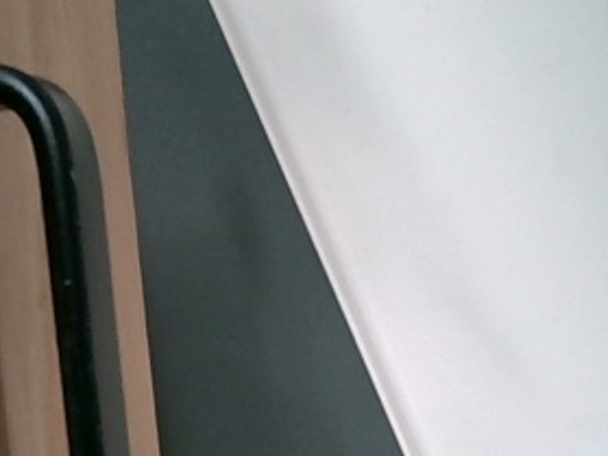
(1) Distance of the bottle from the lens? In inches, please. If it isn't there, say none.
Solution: none
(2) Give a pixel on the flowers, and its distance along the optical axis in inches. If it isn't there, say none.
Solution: none
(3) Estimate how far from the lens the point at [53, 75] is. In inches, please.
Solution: ~8.5 inches
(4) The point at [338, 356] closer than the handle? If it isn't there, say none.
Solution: no
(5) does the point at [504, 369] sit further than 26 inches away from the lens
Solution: no
